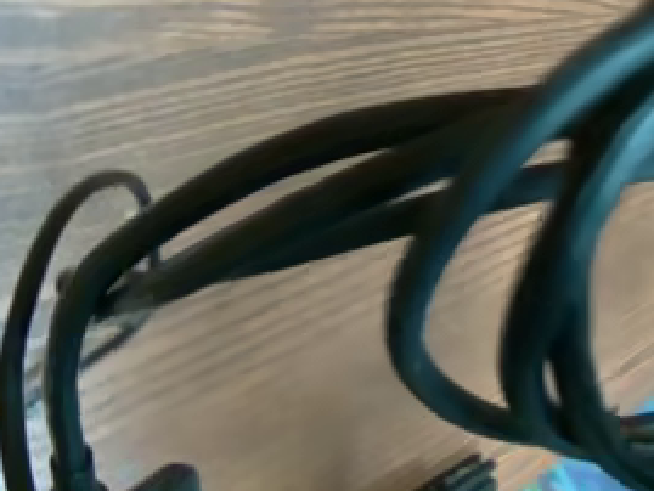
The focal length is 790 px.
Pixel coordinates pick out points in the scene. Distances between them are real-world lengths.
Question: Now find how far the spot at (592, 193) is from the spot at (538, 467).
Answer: Approximately 57.4cm.

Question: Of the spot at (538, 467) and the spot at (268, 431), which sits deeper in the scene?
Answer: The spot at (538, 467).

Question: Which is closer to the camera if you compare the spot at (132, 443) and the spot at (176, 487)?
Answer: The spot at (176, 487).

